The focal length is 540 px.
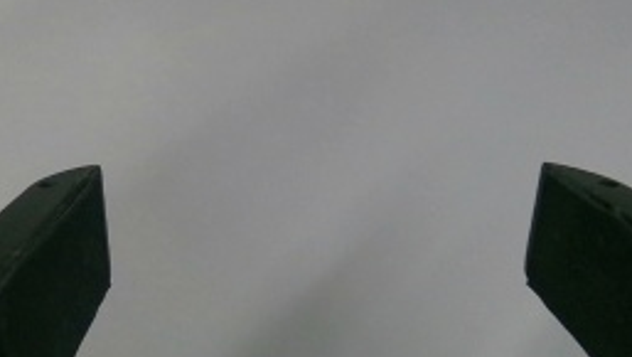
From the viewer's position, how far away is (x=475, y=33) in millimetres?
206

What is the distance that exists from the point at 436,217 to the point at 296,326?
54 millimetres

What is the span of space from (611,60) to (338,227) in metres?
0.11

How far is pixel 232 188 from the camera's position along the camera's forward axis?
0.18m

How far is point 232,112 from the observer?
195mm

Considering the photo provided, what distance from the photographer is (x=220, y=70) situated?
206mm

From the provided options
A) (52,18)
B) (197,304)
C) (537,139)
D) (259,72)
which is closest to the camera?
(197,304)

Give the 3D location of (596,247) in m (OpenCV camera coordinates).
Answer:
(0.042, 0.010, 0.085)

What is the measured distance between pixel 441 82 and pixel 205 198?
93 millimetres

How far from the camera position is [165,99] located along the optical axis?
0.655 feet

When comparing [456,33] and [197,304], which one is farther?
[456,33]

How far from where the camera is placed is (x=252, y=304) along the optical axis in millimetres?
157

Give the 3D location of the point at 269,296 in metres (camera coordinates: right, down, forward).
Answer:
(-0.014, 0.035, 0.158)

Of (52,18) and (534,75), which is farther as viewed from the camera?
(52,18)

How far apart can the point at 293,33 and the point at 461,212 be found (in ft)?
0.32

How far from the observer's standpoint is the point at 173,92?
7.93 inches

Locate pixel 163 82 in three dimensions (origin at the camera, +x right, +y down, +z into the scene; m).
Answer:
(-0.060, -0.038, 0.204)

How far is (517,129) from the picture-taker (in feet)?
0.60

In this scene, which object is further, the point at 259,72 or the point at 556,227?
the point at 259,72

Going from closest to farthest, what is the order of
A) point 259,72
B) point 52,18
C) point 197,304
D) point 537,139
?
1. point 197,304
2. point 537,139
3. point 259,72
4. point 52,18

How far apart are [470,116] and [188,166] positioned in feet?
0.32

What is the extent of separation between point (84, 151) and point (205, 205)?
0.05 metres

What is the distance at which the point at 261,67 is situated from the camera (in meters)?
0.20
